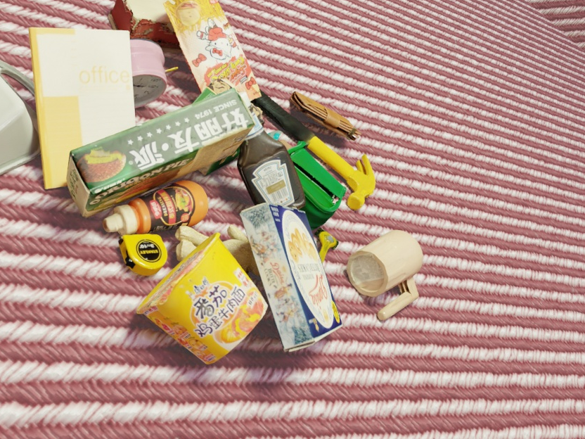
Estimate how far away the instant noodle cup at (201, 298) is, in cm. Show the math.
Endpoints: (140, 314), (219, 234)
Real span ≈ 13.8 cm
Span in the image = √((219 − 140)² + (314 − 234)²) = 112 px
Focal length ≈ 650 px
Depth = focal length × real span ÷ span in the image = 650 × 13.8 ÷ 112 = 80.1 cm
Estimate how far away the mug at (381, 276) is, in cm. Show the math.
Endpoints: (355, 289), (420, 246)
Real span ≈ 12.7 cm
Span in the image = √((420 − 355)² + (289 − 246)²) = 78 px
Depth = focal length × real span ÷ span in the image = 650 × 12.7 ÷ 78 = 105.8 cm
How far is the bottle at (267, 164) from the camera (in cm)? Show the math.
Endpoints: (262, 129), (296, 207)
Real span ≈ 12.7 cm
Span in the image = √((296 − 262)² + (207 − 129)²) = 85 px
Depth = focal length × real span ÷ span in the image = 650 × 12.7 ÷ 85 = 97.1 cm
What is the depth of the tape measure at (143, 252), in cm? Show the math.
Endpoints: (121, 253), (167, 253)
Real span ≈ 6.1 cm
Span in the image = 167 − 121 = 46 px
Depth = focal length × real span ÷ span in the image = 650 × 6.1 ÷ 46 = 86.2 cm
